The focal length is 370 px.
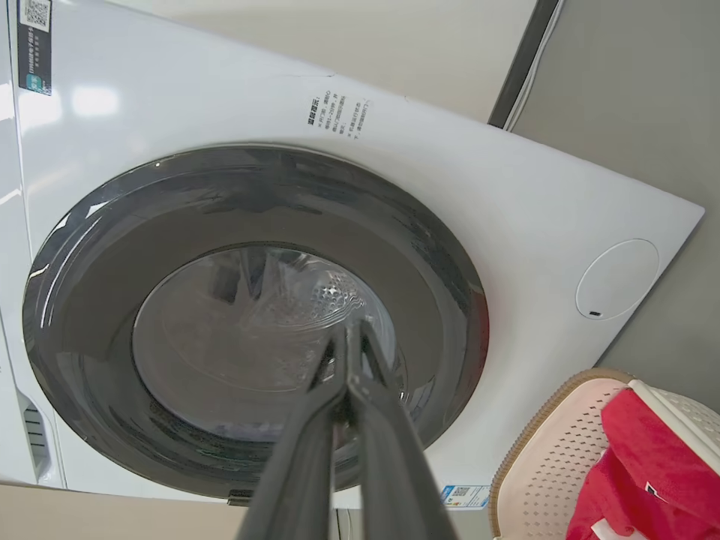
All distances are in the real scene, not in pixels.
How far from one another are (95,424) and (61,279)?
0.195 metres

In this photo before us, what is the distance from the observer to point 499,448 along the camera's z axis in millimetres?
566

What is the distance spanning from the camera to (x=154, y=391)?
41.7cm

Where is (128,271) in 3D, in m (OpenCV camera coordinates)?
(-0.211, 0.002, 0.322)

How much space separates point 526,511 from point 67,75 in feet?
2.229

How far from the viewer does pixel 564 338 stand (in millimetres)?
480

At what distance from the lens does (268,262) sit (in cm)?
39.7

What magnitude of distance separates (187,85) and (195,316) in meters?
0.242

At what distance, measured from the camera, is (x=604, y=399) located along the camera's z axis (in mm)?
391

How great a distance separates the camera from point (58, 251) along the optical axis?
0.290 m

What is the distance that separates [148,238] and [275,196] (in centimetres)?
11.7

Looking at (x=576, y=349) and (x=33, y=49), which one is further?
(x=576, y=349)

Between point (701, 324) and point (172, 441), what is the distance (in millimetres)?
651

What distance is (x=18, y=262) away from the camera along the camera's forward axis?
330 millimetres

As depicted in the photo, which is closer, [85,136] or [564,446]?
[85,136]

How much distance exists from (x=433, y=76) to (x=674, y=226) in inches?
15.83

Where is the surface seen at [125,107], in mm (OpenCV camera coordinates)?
(-188, -131, 280)

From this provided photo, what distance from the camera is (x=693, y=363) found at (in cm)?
42.7

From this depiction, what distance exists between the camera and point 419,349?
0.416m

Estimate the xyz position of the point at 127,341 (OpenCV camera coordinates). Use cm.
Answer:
(-24.5, 7.6, 37.2)
